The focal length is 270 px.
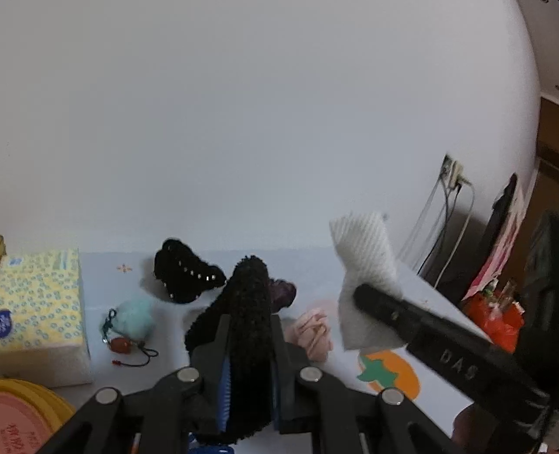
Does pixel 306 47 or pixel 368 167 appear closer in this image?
pixel 306 47

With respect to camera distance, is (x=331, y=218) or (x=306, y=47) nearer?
(x=306, y=47)

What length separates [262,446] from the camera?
14.4 cm

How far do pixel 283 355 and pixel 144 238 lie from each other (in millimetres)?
300

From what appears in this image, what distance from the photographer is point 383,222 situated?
0.196 m

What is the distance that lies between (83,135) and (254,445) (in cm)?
34.1

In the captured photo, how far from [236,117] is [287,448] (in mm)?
351

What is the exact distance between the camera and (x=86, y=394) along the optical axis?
0.422ft

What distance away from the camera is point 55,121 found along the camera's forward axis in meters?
0.201

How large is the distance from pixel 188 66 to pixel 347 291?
28.5 cm

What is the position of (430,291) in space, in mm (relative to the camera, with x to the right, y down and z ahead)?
(324, 126, 494)

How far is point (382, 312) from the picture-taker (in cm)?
14.8

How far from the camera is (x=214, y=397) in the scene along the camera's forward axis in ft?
0.215

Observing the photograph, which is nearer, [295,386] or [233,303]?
[295,386]

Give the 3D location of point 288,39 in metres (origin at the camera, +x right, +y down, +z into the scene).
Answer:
(0.019, -0.253, 0.295)

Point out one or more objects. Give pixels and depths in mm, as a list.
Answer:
- wall socket (453, 175): 699 mm
- black fuzzy cloth (248, 307): 119 mm
- pink cloth (313, 329): 244 mm
- black studded cloth (183, 277): 247 mm
- mint pompom charm (134, 320): 195 mm
- yellow tissue pack (35, 316): 117 mm

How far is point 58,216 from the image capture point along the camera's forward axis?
0.246 m

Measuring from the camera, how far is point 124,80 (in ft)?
0.744
